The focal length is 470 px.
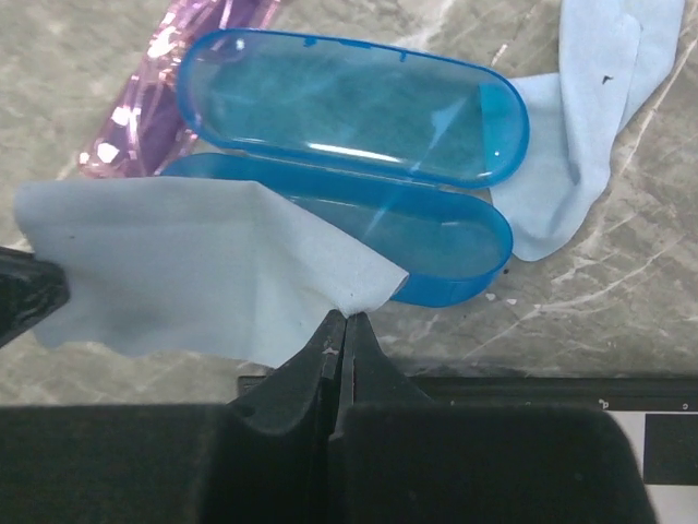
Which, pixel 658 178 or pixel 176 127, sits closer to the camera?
pixel 658 178

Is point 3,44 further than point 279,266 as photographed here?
Yes

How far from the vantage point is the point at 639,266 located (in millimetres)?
226

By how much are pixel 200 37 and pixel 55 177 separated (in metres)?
0.108

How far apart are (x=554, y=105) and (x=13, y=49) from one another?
273 mm

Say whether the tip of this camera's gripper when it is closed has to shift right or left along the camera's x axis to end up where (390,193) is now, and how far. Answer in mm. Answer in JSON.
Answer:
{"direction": "right", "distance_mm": 22}

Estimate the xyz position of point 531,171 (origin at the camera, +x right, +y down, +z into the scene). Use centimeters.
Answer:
(8.7, -4.3, 22.2)

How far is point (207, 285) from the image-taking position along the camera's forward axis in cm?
16.7

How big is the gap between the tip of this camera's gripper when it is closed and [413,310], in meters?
0.098

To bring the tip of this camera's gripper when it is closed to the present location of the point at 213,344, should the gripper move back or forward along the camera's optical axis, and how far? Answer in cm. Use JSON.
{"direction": "forward", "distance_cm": 2.5}

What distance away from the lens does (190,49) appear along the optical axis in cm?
23.5

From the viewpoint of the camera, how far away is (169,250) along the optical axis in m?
0.161

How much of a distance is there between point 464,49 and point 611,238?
116mm

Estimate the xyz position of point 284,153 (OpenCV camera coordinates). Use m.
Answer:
(-0.032, -0.055, 0.239)

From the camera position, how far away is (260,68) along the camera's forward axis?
23.5 centimetres

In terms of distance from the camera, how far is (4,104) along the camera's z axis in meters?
0.253

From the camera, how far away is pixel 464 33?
0.729ft

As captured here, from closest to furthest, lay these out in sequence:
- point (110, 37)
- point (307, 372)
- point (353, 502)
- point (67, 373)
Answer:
point (353, 502), point (307, 372), point (110, 37), point (67, 373)

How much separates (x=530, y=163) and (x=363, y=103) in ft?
0.281

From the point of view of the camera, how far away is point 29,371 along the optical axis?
0.271 m

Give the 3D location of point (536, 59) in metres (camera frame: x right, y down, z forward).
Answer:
(0.089, -0.096, 0.220)

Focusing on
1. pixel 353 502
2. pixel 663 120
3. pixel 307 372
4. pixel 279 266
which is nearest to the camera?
pixel 353 502

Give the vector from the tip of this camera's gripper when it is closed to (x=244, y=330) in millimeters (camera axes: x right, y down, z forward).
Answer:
(-37, 7, 24)

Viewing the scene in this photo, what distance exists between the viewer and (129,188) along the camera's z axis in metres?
0.155

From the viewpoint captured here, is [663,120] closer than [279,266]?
No

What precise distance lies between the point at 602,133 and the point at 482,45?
0.229 ft

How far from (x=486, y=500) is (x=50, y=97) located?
0.962 ft
